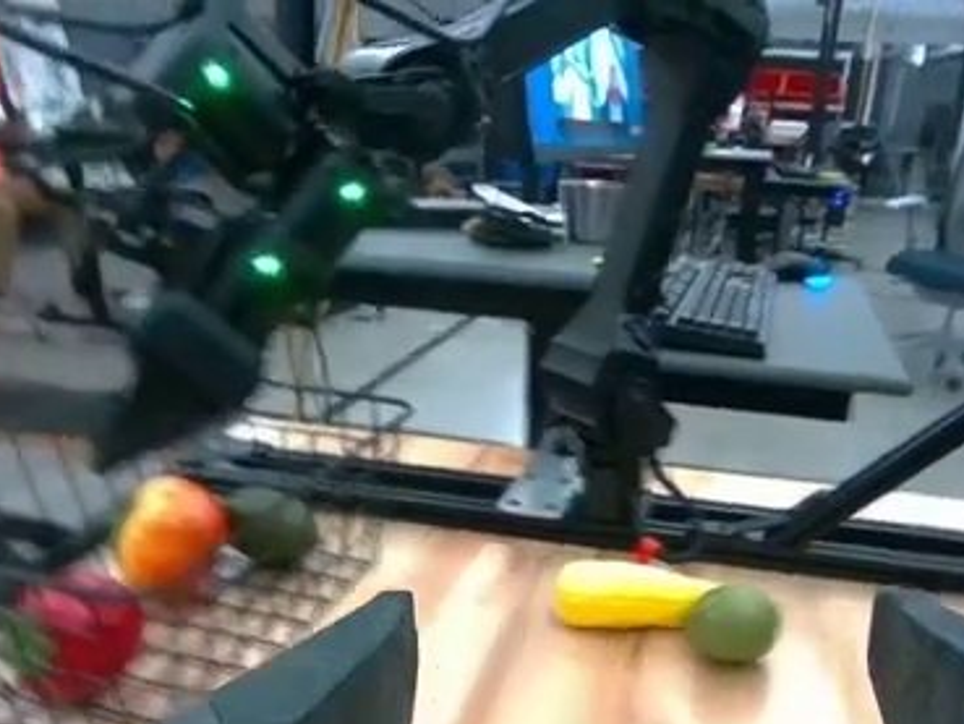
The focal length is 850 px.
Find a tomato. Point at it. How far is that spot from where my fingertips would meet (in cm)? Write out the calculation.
Where the fingertips would meet: pixel (650, 626), depth ≈ 11.0 cm
Tomato: pixel (74, 625), depth ≈ 46.1 cm
Ahead = object depth − fingertip depth = 46.1 − 11.0 = 35.1 cm
Right of the fingertips ≈ -28.3 cm
Down from the fingertips ≈ 6.2 cm
Total distance = √(ahead² + right² + down²) = √(35.1² + (-28.3)² + 6.2²) = 45.5 cm
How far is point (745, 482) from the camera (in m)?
0.787
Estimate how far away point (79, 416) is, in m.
3.163
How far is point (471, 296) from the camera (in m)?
0.987
